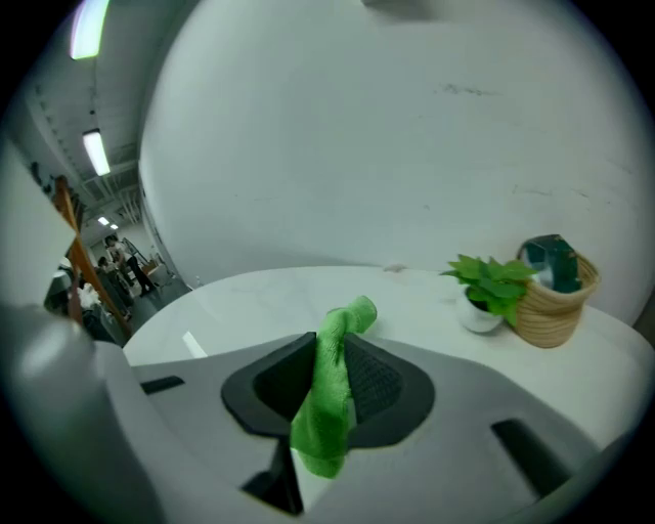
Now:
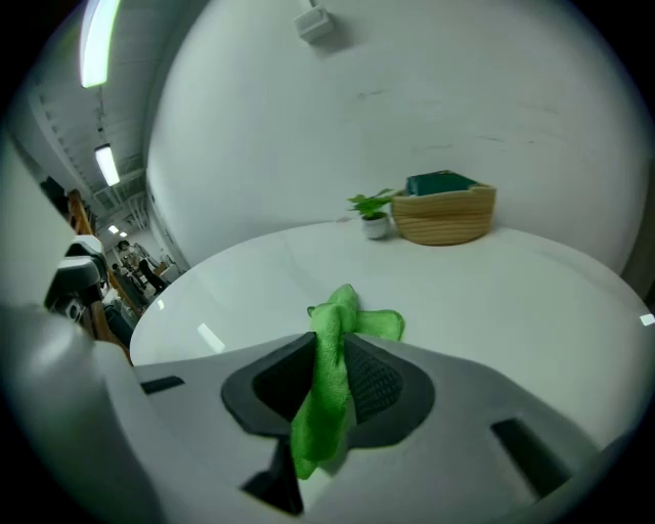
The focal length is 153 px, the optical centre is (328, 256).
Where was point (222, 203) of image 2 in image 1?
[215, 213]
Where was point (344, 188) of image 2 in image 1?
[413, 227]
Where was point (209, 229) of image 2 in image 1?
[198, 240]
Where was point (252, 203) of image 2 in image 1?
[255, 220]
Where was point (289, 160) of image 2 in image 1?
[324, 167]
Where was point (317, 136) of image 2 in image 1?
[384, 137]
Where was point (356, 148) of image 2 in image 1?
[447, 172]
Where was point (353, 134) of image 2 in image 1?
[446, 149]
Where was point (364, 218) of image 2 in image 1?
[476, 303]
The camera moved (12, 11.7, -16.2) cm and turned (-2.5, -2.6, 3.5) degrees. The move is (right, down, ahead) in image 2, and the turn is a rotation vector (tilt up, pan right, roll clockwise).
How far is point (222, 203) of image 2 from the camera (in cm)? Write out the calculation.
In image 1: (215, 213)
Lens distortion: too large to triangulate
Depth by eye: about 73.4 cm
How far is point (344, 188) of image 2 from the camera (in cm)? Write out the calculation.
In image 1: (413, 227)
Lens distortion: too large to triangulate
Depth by eye: about 41.4 cm
